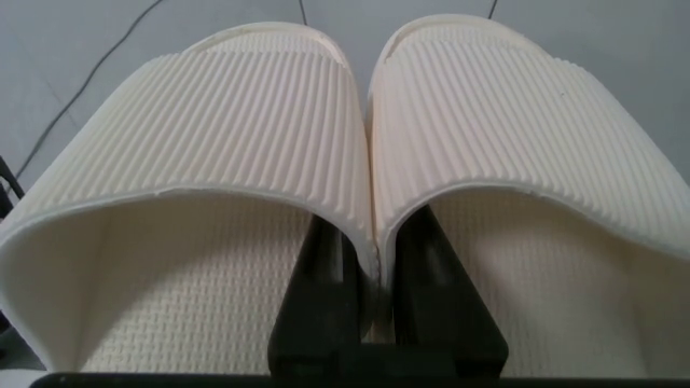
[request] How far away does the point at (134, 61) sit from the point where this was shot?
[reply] 744 millimeters
